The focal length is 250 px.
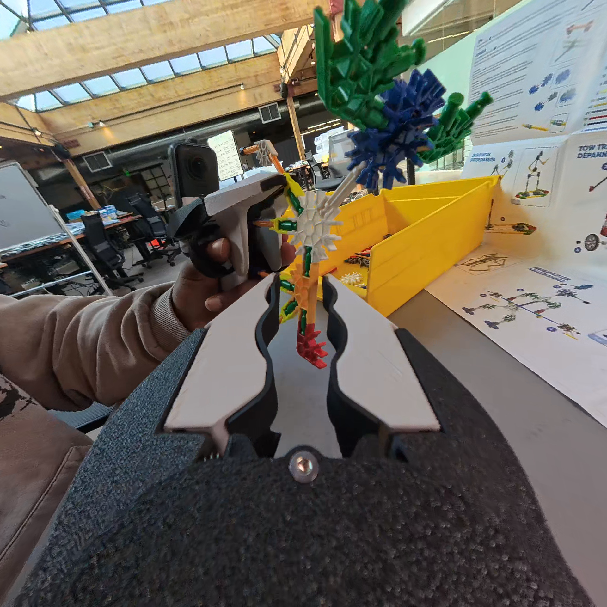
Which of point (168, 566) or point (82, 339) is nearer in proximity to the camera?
point (168, 566)

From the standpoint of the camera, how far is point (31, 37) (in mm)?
3703

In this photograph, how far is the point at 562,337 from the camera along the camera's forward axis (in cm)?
22.7

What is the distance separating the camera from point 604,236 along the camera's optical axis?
26.9 centimetres

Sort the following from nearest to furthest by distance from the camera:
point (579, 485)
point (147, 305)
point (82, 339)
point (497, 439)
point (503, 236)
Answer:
point (497, 439), point (579, 485), point (147, 305), point (82, 339), point (503, 236)

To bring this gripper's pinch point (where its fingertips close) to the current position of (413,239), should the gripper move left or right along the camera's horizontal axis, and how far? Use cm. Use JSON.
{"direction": "right", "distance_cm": 12.5}

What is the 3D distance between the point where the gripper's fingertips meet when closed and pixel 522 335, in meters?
0.23

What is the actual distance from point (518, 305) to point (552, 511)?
20.5 cm

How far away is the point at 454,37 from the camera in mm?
3992

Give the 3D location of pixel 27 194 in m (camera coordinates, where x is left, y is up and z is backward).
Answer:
(2.445, 0.965, -2.257)

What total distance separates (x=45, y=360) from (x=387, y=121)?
44.2 cm

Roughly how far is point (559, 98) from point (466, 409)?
40.2 centimetres

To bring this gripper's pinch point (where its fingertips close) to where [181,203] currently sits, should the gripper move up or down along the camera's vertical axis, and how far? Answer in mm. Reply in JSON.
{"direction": "up", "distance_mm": 86}

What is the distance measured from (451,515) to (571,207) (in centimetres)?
40.1

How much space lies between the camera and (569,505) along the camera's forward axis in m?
0.14

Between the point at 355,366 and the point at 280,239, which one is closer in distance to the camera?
the point at 355,366

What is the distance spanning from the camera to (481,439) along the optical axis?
61 mm

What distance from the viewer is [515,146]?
0.34 m

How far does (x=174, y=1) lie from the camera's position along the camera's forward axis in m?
3.87

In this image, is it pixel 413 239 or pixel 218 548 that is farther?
pixel 413 239

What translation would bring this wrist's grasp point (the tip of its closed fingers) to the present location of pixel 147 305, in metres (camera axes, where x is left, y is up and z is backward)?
(0.174, -0.016, -0.131)

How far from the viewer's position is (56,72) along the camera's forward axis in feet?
12.81

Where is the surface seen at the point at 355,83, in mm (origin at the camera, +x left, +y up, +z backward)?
(-15, 63, -73)

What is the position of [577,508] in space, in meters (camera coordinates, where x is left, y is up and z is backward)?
(-0.144, -0.108, -0.134)

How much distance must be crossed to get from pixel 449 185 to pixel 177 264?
4.28m

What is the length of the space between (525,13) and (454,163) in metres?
5.74

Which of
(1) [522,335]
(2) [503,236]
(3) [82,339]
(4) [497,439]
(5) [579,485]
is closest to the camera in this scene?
(4) [497,439]
